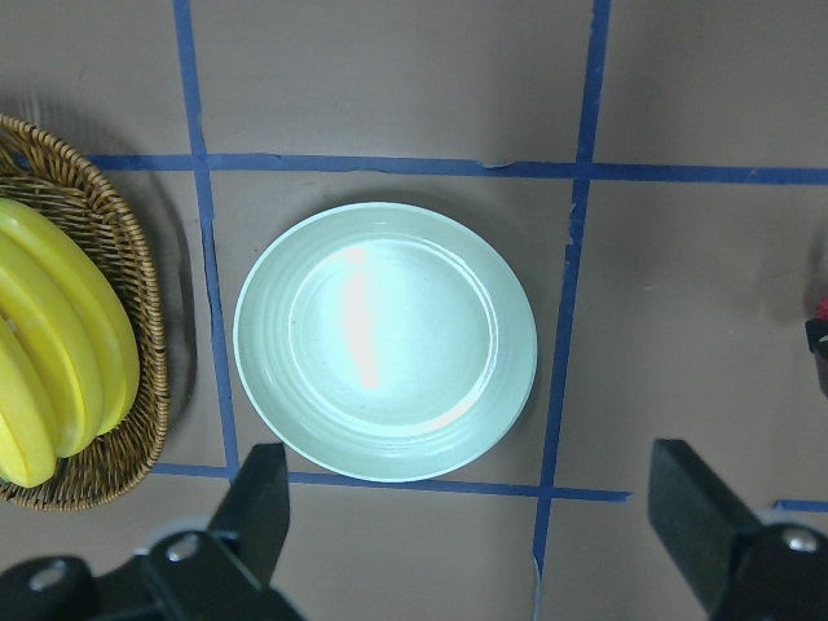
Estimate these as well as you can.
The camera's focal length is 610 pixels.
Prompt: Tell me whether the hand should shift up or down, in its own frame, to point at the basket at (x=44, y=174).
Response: up

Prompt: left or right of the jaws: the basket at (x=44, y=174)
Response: left

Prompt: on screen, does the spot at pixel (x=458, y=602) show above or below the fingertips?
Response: below

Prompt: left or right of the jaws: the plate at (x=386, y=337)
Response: left

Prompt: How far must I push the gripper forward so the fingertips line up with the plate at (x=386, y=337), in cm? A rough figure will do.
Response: 25

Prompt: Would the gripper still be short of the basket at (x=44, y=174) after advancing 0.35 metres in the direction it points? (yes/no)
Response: no

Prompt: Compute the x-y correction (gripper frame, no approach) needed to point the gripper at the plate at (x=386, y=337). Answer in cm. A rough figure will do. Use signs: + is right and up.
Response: (-4, -3)

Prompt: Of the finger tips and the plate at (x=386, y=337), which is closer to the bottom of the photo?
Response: the finger tips

